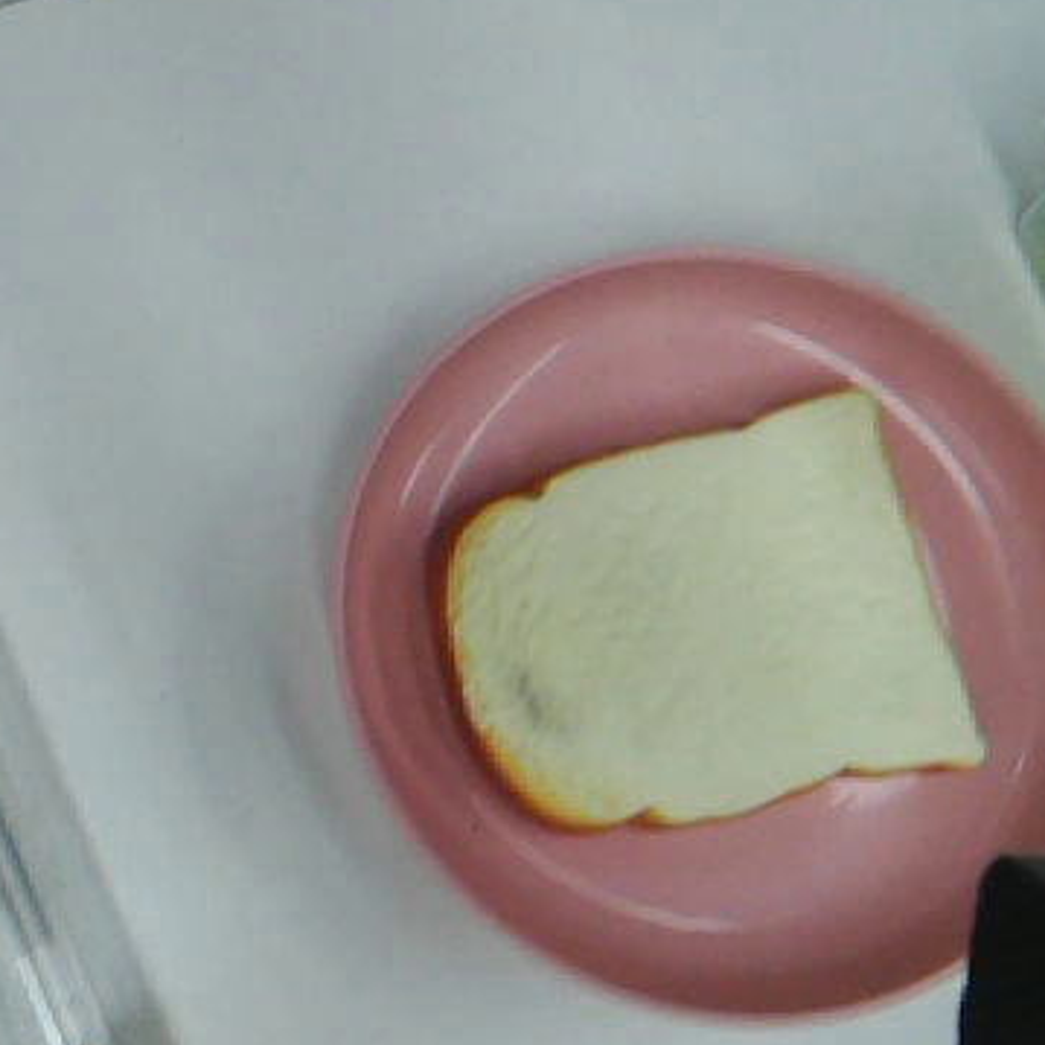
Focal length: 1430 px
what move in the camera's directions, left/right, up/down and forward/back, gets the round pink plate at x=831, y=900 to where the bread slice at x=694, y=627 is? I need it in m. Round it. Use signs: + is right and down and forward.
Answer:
-0.04, -0.07, -0.01
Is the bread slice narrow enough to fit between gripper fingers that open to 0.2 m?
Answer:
Yes
